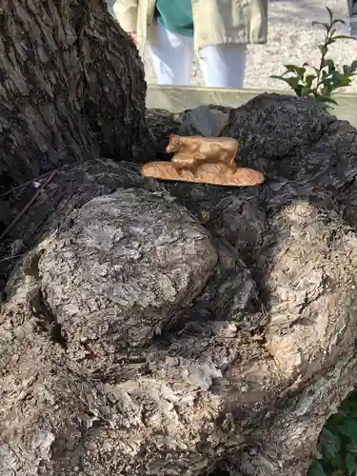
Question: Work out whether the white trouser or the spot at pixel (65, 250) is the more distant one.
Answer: the white trouser

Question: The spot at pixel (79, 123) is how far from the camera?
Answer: 6.2ft

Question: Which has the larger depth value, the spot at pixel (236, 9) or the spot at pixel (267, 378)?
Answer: the spot at pixel (236, 9)

